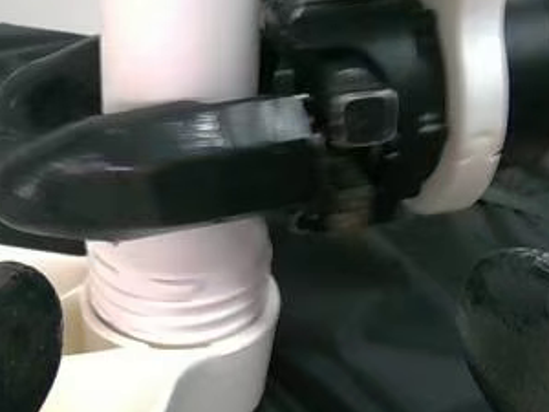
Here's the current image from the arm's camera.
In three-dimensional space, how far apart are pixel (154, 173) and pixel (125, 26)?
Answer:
3.9 cm.
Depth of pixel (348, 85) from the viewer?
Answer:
16.1 cm.
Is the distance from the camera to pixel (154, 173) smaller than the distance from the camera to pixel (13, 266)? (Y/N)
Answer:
N.
